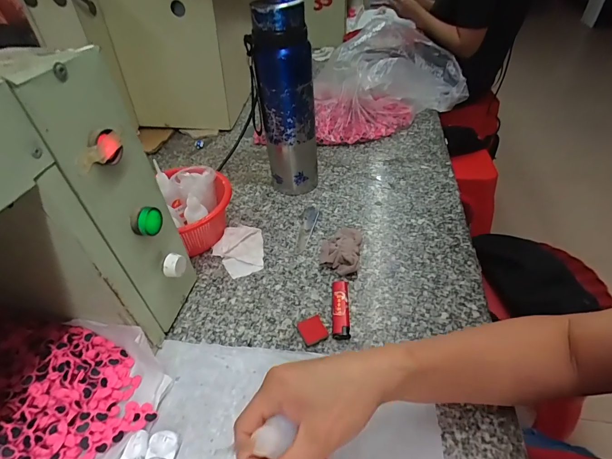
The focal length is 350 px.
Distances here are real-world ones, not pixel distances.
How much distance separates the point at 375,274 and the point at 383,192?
17.7cm

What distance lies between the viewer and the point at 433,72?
815 mm

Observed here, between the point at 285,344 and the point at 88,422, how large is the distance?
0.625 feet

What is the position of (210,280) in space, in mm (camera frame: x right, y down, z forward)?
(-127, 68, 460)

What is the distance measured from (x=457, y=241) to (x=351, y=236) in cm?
15.0

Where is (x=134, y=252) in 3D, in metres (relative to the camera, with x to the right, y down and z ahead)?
(-0.164, 0.022, 0.332)

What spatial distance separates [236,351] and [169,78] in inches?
23.75

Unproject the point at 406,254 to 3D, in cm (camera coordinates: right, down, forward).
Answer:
(13.8, 3.4, 47.4)

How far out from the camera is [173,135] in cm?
77.7

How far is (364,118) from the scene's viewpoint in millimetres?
720

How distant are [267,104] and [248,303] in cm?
27.5

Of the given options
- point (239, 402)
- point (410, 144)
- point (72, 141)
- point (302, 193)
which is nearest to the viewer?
point (72, 141)

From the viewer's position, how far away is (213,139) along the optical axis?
0.757m

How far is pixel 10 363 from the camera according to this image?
34.0 centimetres

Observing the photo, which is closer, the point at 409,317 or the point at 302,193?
the point at 409,317

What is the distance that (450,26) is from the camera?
112.1 cm

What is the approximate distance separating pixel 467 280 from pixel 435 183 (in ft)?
0.686

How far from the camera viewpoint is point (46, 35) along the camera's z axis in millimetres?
589

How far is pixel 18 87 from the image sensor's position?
212 millimetres

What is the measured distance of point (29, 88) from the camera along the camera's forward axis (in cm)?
21.9

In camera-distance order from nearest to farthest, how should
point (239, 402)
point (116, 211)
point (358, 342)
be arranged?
1. point (116, 211)
2. point (239, 402)
3. point (358, 342)

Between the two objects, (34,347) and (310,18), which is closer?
(34,347)

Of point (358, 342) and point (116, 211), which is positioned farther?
point (358, 342)
